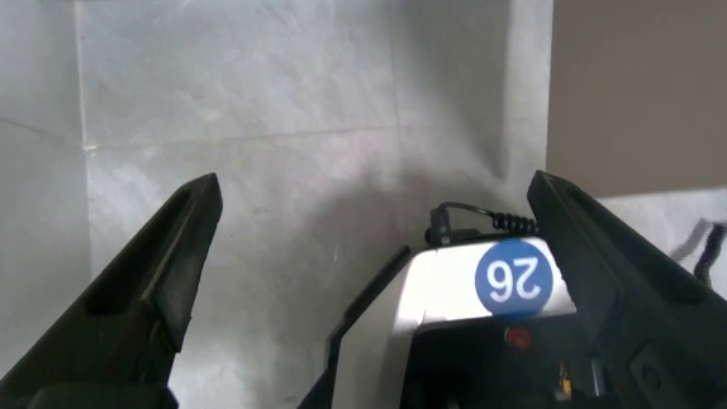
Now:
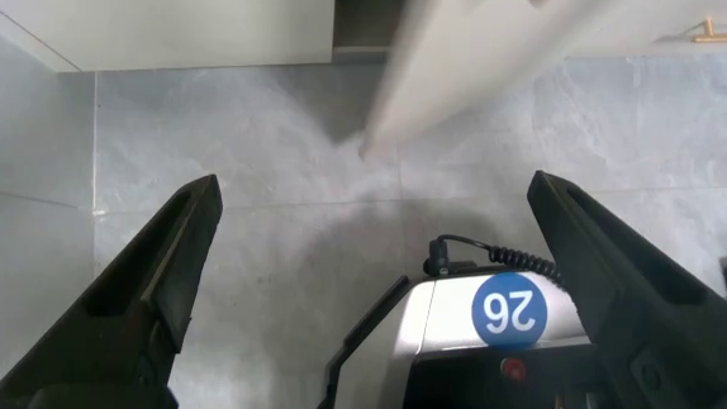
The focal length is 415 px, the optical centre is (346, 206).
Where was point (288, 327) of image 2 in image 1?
[285, 258]
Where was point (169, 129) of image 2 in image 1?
[156, 60]
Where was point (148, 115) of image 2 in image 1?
[134, 45]
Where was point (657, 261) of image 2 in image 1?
on the gripper
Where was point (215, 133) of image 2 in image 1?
[205, 62]
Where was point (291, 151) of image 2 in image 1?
[284, 79]
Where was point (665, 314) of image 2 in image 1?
on the gripper
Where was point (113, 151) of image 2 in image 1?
[100, 83]
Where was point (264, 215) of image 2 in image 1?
[257, 146]
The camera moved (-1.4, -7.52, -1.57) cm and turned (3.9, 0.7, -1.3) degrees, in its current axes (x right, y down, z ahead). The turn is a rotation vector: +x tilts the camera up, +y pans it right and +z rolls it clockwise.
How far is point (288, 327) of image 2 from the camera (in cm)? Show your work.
In image 1: (285, 258)
Lens distortion: small
Without the rotation = (285, 258) rotated by (-3.9, -0.7, 1.3) degrees = (278, 286)
Disparity in y = 286 - 327 = -41 px
Pixels from centre = 286 - 206 = 80 px
Depth = (focal length × move down - pixels from centre × move ahead) / disparity = (415 × (-7.52) - 80 × (-1.57)) / (-41) = (-3120.8 - (-125.6)) / (-41) = -2995.2 / (-41) = 73.1 cm
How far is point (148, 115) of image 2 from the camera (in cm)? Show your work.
In image 1: (134, 45)
Lens distortion: small
Without the rotation = (134, 45) rotated by (-3.9, -0.7, 1.3) degrees = (136, 71)
Disparity in y = 71 - 115 = -44 px
Pixels from centre = 71 - 206 = -135 px
Depth = (focal length × move down - pixels from centre × move ahead) / disparity = (415 × (-7.52) - (-135) × (-1.57)) / (-44) = (-3120.8 - 211.95) / (-44) = -3332.75 / (-44) = 75.7 cm
